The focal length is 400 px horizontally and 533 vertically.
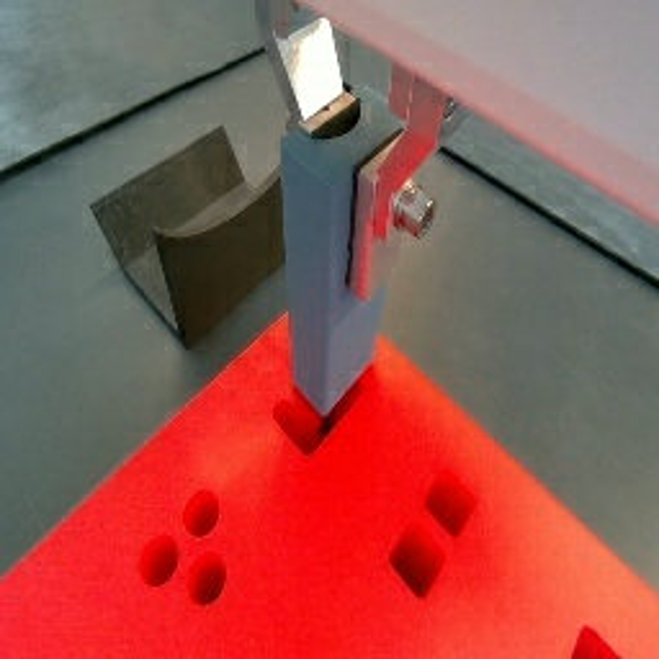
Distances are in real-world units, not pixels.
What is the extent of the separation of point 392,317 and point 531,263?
0.429ft

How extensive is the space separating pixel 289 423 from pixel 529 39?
0.166m

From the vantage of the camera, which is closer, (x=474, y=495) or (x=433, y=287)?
(x=474, y=495)

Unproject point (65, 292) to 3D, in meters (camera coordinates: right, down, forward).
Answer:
(-0.187, -0.022, 0.292)

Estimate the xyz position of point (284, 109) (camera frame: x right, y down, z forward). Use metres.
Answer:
(-0.040, -0.181, 0.435)

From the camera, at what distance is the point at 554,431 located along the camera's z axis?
253mm

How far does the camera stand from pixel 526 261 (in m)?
0.331

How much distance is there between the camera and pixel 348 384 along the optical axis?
0.198 meters

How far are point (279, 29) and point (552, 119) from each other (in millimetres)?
81

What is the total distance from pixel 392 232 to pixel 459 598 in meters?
0.108

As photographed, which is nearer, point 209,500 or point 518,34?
point 518,34

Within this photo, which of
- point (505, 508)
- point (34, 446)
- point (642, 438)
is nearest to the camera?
point (505, 508)

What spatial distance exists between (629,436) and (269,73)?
44.1 centimetres

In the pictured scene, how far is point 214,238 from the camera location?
248mm

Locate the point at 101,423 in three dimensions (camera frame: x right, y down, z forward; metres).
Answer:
(-0.133, 0.041, 0.242)

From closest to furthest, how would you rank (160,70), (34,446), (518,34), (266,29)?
(518,34)
(266,29)
(34,446)
(160,70)

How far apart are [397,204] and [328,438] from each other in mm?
96

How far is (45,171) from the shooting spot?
14.29 inches

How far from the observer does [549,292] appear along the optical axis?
0.314 metres

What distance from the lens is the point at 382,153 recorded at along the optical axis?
0.125 meters

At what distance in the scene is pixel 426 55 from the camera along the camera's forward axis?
73 mm

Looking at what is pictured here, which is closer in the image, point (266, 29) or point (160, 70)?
point (266, 29)

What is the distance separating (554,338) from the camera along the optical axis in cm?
29.1
